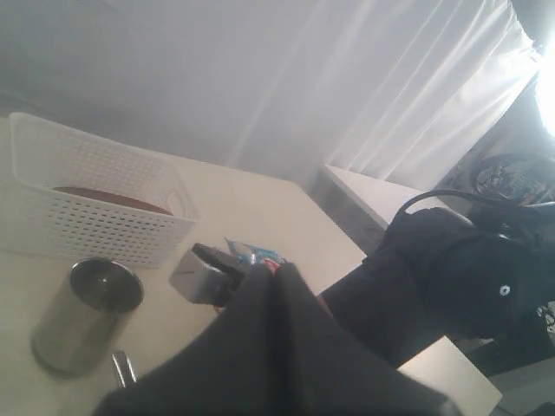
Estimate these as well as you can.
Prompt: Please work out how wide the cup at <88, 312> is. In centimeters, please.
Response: 5.8 cm

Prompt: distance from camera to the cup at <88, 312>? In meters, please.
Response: 0.335 m

